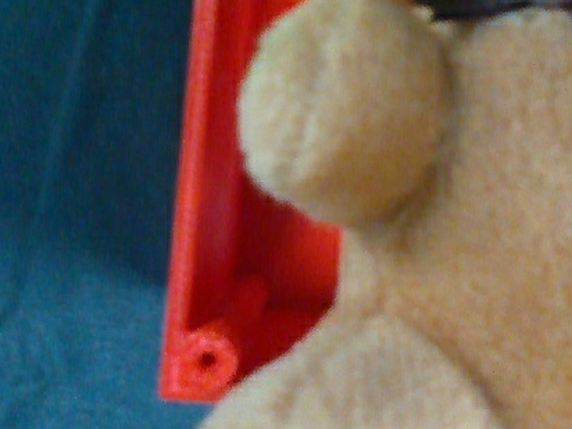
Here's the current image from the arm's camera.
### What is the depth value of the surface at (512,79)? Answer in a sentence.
The camera is separated from the surface at (512,79) by 0.091m.

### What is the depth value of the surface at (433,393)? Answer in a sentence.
The camera is separated from the surface at (433,393) by 0.087m.

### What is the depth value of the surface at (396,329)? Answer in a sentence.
The camera is separated from the surface at (396,329) by 0.097m.

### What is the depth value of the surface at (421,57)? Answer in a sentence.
The camera is separated from the surface at (421,57) by 0.087m.

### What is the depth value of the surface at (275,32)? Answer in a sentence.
The camera is separated from the surface at (275,32) by 0.086m.

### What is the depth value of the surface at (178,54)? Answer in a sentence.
The camera is separated from the surface at (178,54) by 0.209m.

